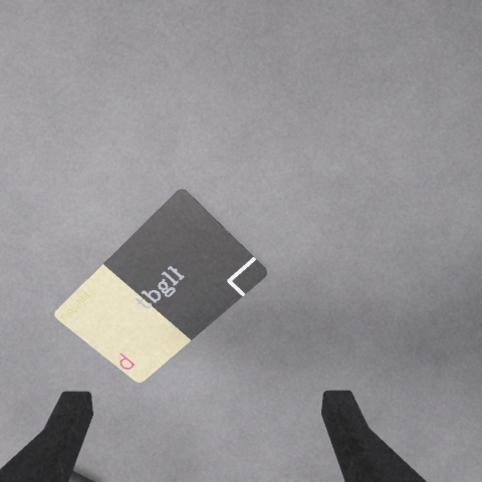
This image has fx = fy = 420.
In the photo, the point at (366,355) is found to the right of the gripper.
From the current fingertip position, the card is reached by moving 21 mm to the left, 25 mm up and 47 mm forward.
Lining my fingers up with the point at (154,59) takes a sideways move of 19 mm to the left.
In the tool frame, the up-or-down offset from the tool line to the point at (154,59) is 118 mm up.
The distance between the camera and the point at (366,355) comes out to 201 mm.
